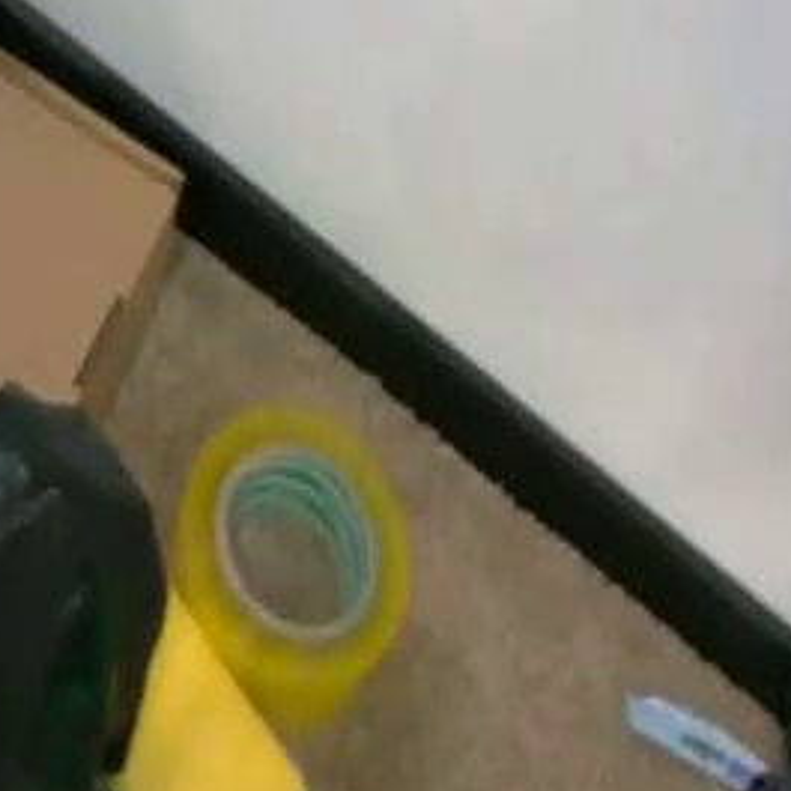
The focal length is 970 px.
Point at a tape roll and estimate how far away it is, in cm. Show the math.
Position in the image: (294, 467)
Endpoints: (198, 623), (392, 494)
Size in the image = √((392 − 198)² + (623 − 494)²) = 233 px
Real size ≈ 11.8 cm
Depth = focal length × real size ÷ size in the image = 970 × 11.8 ÷ 233 = 49.1 cm
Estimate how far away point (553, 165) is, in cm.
48.0
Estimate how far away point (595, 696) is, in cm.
57.6
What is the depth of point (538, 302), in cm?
52.9
